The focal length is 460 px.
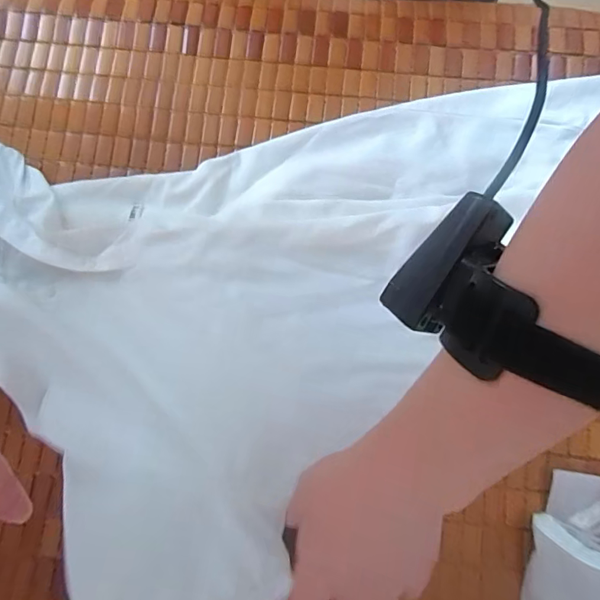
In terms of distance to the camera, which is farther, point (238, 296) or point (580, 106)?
point (580, 106)

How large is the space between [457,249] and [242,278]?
217 mm

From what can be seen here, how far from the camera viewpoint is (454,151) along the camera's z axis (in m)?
0.451

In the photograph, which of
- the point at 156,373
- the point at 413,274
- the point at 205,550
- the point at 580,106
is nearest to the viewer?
the point at 413,274

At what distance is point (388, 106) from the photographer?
1.534 ft

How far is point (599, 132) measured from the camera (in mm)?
165

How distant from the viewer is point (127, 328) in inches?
15.25

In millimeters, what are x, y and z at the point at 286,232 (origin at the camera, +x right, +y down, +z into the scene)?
(-14, -61, 406)

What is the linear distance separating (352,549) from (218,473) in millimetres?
143

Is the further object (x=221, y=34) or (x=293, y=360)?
(x=221, y=34)

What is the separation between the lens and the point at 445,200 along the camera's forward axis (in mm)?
440

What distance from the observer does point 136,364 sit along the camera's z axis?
37.6 cm

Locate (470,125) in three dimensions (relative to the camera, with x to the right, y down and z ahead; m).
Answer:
(0.168, -0.175, 0.458)

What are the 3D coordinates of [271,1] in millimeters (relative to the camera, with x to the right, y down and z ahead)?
(-33, -334, 499)

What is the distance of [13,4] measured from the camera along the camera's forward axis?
48.2 centimetres

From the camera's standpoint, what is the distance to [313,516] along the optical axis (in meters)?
0.264

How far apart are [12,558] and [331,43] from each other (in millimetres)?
586

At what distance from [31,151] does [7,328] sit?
19.2cm

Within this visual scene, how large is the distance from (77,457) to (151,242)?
0.617ft

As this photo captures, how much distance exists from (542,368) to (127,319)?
0.323m

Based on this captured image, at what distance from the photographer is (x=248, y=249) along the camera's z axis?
39.8 centimetres

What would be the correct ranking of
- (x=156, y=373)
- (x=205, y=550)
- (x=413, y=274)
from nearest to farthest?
(x=413, y=274) → (x=205, y=550) → (x=156, y=373)

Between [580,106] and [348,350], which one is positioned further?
[580,106]
